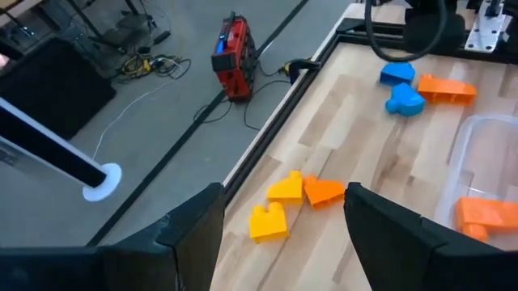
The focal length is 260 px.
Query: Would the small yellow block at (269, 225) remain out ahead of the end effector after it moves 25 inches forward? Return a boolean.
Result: False
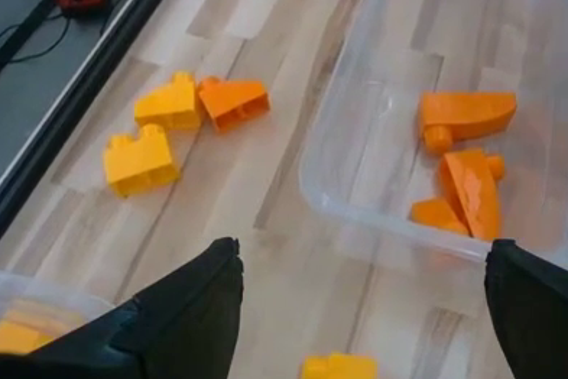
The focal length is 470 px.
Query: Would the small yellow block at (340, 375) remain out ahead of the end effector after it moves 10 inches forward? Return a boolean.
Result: False
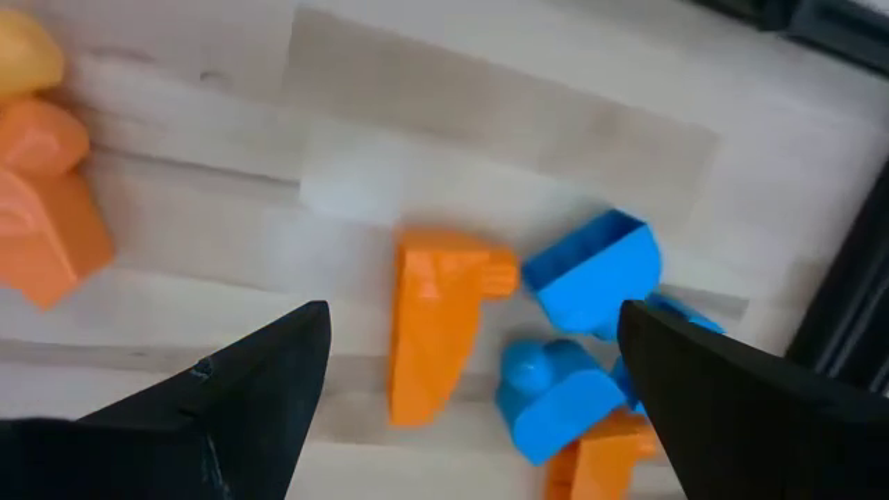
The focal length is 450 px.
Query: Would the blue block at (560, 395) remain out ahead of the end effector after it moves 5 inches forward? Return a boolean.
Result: False
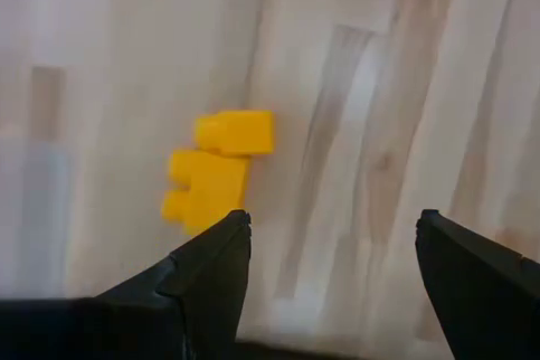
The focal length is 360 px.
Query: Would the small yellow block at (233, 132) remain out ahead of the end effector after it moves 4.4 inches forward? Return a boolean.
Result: True
